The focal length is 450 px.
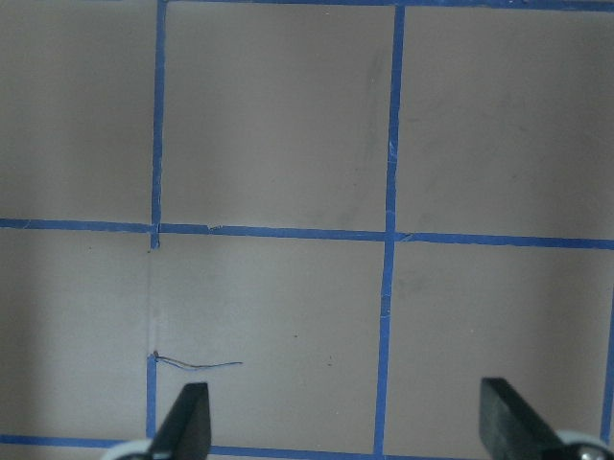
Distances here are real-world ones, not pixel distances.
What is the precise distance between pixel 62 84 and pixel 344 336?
0.40 meters

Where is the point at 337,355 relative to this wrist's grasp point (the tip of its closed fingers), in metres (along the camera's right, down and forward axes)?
(0.018, 0.076, 0.315)

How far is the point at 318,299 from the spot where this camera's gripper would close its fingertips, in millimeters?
313

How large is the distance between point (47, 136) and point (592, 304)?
0.60 metres

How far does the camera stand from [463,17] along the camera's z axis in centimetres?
45.0

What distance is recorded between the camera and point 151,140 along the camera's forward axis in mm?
467

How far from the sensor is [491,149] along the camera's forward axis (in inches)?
18.00

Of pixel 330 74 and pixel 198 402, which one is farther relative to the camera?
pixel 330 74

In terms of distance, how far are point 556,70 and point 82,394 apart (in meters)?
0.61

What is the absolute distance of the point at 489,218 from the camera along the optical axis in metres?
0.46

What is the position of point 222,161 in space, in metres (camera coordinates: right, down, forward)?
(-0.091, -0.072, 0.466)

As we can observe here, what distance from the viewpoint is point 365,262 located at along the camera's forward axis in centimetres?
46.8

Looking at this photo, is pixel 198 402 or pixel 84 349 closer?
pixel 198 402

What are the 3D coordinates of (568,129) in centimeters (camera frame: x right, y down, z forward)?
(26.4, -10.2, 45.4)

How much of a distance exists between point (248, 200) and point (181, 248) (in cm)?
8.8

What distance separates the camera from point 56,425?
0.49 meters

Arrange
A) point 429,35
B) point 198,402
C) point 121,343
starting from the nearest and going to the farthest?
1. point 198,402
2. point 429,35
3. point 121,343

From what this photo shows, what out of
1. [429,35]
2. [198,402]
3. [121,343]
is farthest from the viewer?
[121,343]

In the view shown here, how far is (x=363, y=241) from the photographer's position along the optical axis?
0.47 m

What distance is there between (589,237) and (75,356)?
560 mm

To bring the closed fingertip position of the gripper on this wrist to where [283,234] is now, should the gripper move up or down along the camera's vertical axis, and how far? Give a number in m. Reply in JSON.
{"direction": "up", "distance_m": 0.053}

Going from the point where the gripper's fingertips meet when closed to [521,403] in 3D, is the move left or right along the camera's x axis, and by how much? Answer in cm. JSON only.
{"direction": "right", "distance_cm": 4.8}

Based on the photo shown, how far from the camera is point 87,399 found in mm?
487

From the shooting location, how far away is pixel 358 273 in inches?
18.48

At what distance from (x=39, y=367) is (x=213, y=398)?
194mm

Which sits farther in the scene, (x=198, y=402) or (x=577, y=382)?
(x=577, y=382)

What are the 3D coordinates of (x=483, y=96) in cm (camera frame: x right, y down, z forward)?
(17.7, -13.6, 45.4)
